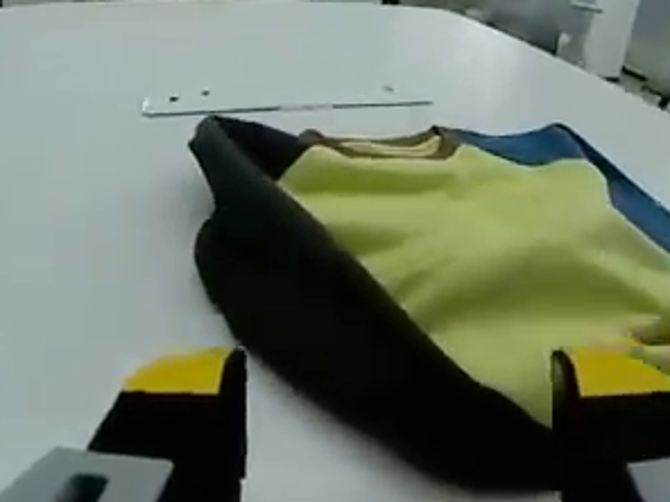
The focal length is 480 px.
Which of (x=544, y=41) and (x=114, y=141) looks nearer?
(x=114, y=141)

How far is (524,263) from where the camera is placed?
0.174 metres

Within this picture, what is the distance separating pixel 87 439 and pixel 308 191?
198mm

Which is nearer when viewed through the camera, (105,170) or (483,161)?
(105,170)

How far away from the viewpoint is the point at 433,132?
39.9 cm

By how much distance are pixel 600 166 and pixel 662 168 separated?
12.1cm

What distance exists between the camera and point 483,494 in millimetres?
155

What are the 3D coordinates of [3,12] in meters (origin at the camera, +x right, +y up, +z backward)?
(-0.640, 0.390, -0.648)

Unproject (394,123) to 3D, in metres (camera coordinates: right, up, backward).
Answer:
(0.055, 0.117, -0.424)

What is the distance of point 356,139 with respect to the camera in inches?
15.01

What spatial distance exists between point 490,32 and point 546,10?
6.520 ft

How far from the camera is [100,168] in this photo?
30.2 centimetres

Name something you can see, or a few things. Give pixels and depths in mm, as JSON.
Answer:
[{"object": "thin white strip", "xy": [290, 102], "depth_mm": 431}]

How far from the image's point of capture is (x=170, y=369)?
0.107 meters

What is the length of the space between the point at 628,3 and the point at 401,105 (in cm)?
462.2

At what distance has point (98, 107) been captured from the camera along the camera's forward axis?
37.9 centimetres

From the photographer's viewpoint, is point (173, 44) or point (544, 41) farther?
point (544, 41)

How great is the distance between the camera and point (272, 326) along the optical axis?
0.201 metres
